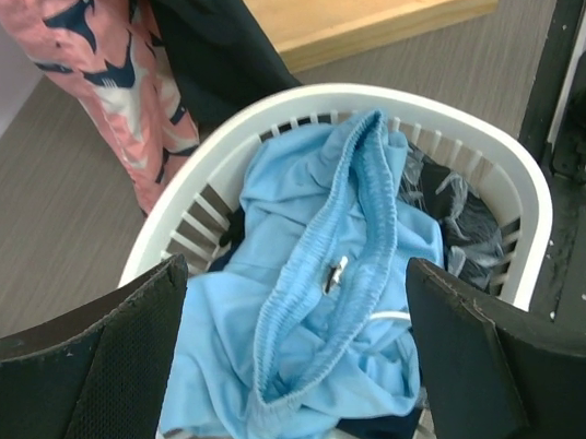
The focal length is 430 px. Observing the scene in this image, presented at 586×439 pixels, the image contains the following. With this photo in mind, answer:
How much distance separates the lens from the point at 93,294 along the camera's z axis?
556 mm

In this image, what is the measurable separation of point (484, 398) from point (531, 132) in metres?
0.57

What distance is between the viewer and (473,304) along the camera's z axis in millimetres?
98

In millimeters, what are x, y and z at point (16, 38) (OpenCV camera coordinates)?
(-214, -141, 336)

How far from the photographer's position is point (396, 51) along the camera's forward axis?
2.028 feet

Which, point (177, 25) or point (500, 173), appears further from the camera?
point (177, 25)

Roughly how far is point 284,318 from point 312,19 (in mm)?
478

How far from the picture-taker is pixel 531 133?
0.56 meters

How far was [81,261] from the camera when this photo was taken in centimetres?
57.3

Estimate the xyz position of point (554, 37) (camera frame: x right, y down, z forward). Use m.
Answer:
(0.383, -0.266, 0.600)

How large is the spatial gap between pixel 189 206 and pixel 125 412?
1.151ft

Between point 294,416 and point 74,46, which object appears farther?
point 294,416

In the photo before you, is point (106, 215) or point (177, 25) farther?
point (106, 215)

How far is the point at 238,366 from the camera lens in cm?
38.1

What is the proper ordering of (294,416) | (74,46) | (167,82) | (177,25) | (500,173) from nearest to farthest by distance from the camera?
(74,46)
(294,416)
(500,173)
(177,25)
(167,82)

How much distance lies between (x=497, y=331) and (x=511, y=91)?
1.958ft

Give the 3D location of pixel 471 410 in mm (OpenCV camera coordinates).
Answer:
(39, 42, 92)

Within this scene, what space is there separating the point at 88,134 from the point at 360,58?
0.42 meters

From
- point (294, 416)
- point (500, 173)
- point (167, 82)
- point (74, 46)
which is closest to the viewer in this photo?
point (74, 46)

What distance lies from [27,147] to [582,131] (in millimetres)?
772

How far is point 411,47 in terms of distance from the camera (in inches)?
24.31

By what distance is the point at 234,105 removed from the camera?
0.58 metres

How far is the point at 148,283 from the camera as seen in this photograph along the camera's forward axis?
0.12 metres
